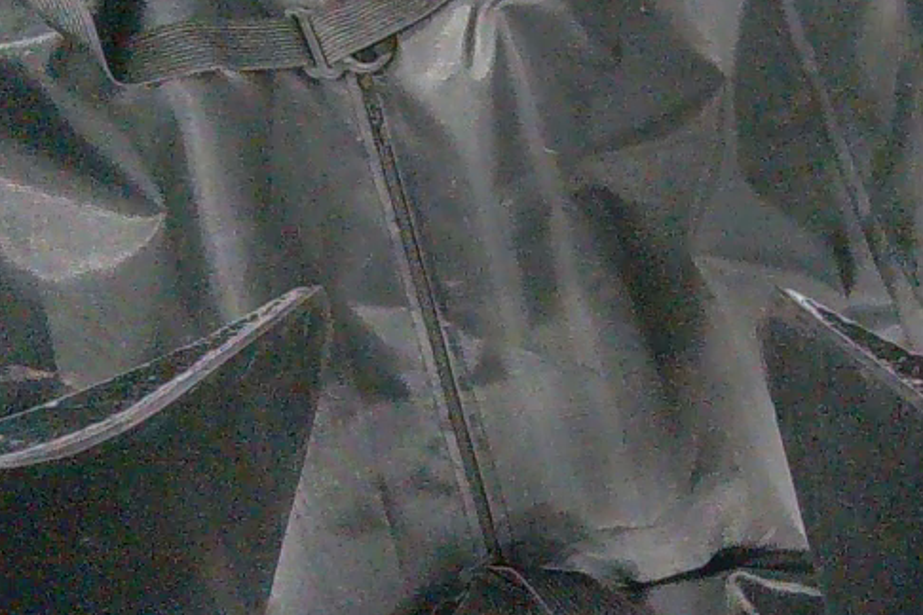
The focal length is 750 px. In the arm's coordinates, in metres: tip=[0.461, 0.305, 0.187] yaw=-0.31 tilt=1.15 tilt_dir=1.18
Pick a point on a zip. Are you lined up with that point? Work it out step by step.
Zip: at (418, 279)
Where the gripper would land if lowered vertically: (477, 356)
Offset right in the picture ≈ -0.025 m
Offset up in the picture ≈ 0.031 m
Picture right, in the arm's axes = (cos(yaw), sin(yaw)) = (cos(-0.31), sin(-0.31)) = (0.952, -0.305)
Picture up, in the arm's axes = (-sin(yaw), cos(yaw)) = (0.305, 0.952)
Move = offset right * picture right + offset up * picture up = -0.025 * (0.952, -0.305) + 0.031 * (0.305, 0.952) = (-0.014, 0.037) m
Target = tip + move = (0.461, 0.305) + (-0.014, 0.037) = (0.447, 0.342) m
Length of the move = sqrt((-0.014)^2 + 0.037^2) = 0.040 m
Lined up (within 0.02 m)? 0.040 >= 0.02, so no
